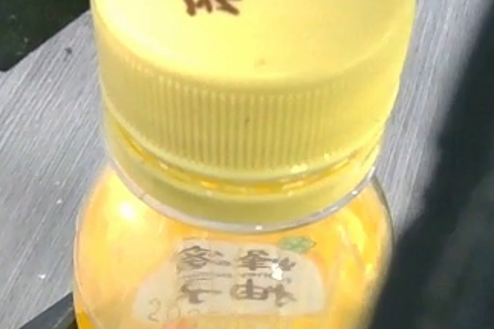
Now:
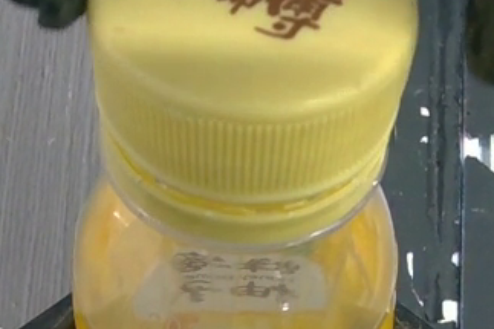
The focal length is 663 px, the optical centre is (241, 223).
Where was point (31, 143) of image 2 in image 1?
hidden
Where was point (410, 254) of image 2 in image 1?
out of view
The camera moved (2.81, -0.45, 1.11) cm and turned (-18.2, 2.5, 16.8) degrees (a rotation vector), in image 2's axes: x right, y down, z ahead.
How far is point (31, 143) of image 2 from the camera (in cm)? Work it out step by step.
Match in image 1: hidden, so can't triangulate
Estimated depth ~ 34.3 cm
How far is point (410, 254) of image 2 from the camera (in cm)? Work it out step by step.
Match in image 1: out of view, so can't triangulate
Estimated depth ~ 36.7 cm
